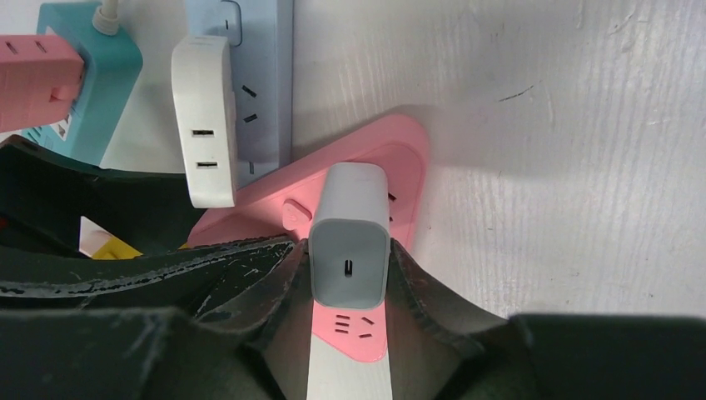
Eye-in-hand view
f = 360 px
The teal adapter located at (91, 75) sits 8.7 inches from the camera.
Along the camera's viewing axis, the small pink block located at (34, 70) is 7.6 inches out.
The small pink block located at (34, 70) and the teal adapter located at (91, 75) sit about 1.2 inches from each other.
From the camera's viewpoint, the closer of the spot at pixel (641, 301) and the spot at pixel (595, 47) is the spot at pixel (595, 47).
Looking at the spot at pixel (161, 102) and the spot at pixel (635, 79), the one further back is the spot at pixel (161, 102).
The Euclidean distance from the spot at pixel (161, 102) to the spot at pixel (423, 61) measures 7.4 inches.
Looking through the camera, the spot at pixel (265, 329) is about 2.6 inches away.
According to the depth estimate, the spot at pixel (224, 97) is 5.4 inches from the camera.
